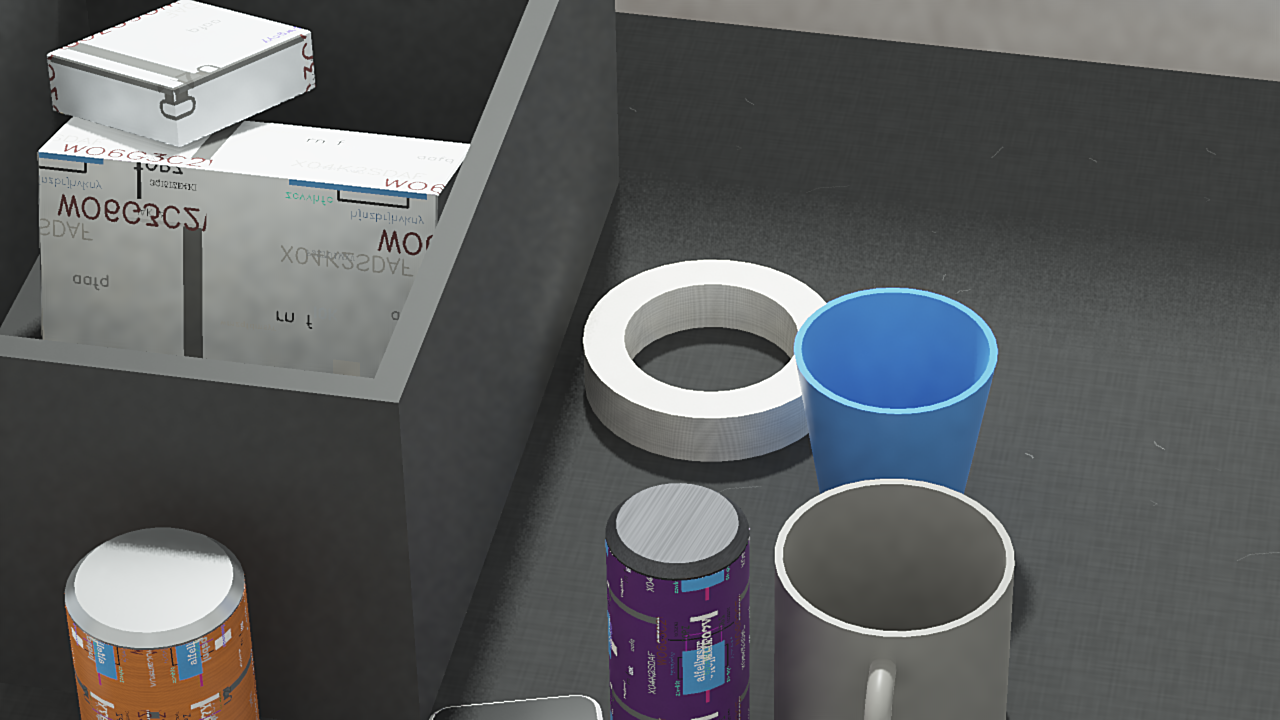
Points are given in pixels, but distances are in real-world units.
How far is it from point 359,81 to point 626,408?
0.784 ft

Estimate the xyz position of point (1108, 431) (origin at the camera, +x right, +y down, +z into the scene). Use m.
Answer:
(0.201, 0.031, 1.714)

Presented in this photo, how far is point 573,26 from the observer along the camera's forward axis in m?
1.713

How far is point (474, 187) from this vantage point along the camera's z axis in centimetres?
157.2

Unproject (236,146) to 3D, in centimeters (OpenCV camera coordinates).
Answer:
(-17.3, -9.2, 171.2)

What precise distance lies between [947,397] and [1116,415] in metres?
0.093

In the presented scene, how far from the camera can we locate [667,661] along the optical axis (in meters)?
1.474

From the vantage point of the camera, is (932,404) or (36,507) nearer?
(36,507)

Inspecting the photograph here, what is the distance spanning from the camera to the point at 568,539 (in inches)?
65.53

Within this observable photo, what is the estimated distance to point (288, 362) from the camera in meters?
1.713

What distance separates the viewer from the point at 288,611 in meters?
1.544

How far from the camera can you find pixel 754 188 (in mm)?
1857

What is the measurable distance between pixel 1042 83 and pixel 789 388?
29.2 centimetres

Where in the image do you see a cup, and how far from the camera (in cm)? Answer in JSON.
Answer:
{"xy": [894, 371], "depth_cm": 167.7}

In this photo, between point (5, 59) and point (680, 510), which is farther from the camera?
point (5, 59)

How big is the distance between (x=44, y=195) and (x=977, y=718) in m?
0.469

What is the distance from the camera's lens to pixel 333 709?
5.159 ft
